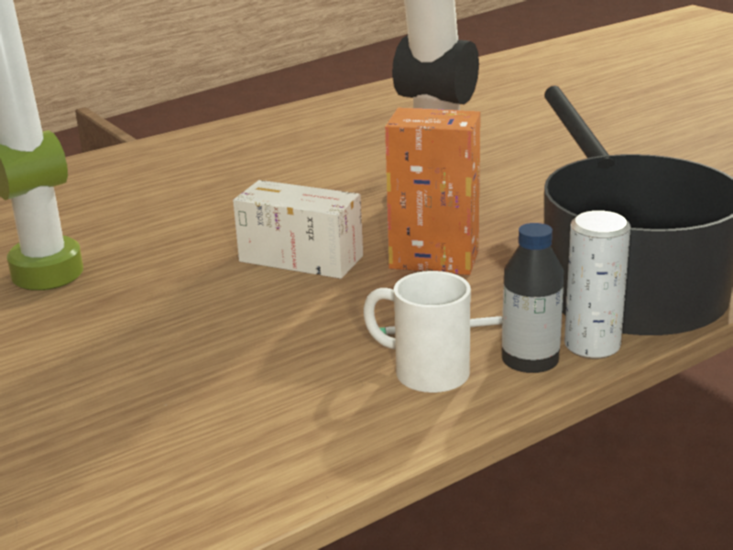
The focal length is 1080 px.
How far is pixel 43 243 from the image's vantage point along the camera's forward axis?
118.5 centimetres

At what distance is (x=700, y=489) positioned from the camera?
1909mm

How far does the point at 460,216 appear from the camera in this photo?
3.810 feet

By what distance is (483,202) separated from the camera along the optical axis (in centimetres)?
136.9

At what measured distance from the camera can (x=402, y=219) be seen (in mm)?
1179

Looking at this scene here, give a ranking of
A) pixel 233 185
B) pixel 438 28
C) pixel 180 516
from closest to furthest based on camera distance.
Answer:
pixel 180 516 < pixel 438 28 < pixel 233 185

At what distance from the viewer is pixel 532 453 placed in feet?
6.621

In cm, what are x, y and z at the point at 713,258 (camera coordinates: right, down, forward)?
(33.3, -1.5, 103.7)

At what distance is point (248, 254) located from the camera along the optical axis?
1231mm

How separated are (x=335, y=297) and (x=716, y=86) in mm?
907

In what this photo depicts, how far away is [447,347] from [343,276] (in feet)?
0.845

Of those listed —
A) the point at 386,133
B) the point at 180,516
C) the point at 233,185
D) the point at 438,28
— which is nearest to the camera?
the point at 180,516

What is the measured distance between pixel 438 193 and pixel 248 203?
0.213 metres

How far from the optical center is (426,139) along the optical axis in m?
1.130

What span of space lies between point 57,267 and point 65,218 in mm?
199

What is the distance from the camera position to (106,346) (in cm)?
108.3

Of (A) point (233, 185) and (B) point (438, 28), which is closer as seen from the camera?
(B) point (438, 28)

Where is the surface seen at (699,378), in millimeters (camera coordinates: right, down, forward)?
(686, 212, 2224)

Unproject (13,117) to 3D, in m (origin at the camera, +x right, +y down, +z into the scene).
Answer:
(-0.367, -0.163, 1.123)

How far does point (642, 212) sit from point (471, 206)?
20.3 centimetres

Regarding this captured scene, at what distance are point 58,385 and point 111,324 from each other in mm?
116

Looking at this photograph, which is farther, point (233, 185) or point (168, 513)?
point (233, 185)
